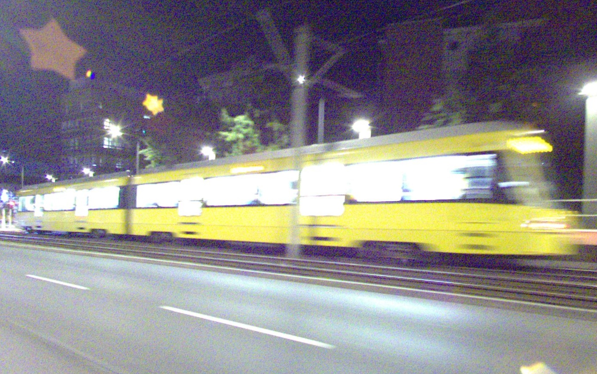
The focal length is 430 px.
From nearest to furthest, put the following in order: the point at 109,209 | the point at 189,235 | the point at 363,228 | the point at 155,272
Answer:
the point at 155,272
the point at 363,228
the point at 189,235
the point at 109,209

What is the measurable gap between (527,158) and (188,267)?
28.9 ft

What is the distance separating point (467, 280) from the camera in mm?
9327

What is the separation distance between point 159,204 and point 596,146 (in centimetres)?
1723

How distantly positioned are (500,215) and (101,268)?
10.5m

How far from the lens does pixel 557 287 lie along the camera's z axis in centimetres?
827

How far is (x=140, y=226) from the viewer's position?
21.3m

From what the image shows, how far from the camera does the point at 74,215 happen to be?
26610 mm

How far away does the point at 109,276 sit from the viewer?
10.4m

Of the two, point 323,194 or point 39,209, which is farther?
point 39,209

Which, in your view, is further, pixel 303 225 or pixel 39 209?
pixel 39 209

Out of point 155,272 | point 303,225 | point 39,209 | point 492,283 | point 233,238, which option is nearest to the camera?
point 492,283

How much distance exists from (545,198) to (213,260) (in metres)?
9.90

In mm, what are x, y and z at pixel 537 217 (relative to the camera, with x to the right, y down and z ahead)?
(5489, 687, 10063)

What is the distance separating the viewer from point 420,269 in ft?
40.0

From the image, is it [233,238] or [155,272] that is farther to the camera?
[233,238]

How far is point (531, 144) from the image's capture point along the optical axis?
34.0 feet

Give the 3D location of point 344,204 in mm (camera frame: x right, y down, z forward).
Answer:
(1716, 631, 16177)

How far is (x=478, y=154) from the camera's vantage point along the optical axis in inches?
432

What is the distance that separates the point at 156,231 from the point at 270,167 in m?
7.87

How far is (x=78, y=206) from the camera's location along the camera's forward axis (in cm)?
2636

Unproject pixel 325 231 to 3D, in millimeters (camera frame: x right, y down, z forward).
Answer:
(843, 1381, 13817)

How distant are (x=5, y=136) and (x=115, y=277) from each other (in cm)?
2370
